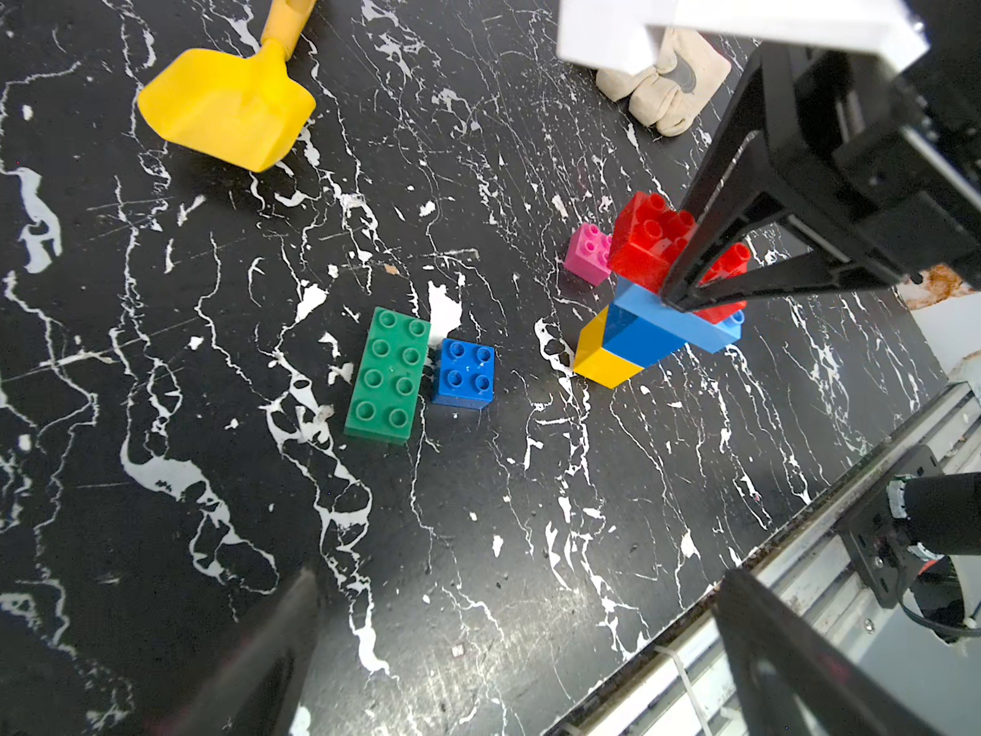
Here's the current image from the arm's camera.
> Estimate the camera's range to the green brick near (381, 415). In cm, please. Tell me briefly.
Roughly 20.5 cm.
> To grasp the green brick near (381, 415), what opening width is needed, in cm? Tell me briefly.
Something like 3.0 cm.
> The green brick near (381, 415) — real length, in cm? Tell me briefly.
Maybe 6.5 cm.
> Length of the straight line joining the green brick near (381, 415) and the pink brick near (585, 262), in cm? Tell me briefly.
Looks like 17.8 cm.
> Would you say the light blue block near (708, 335) or the pink brick near (585, 262) is farther from the camera? Tell me briefly.
The pink brick is the more distant one.
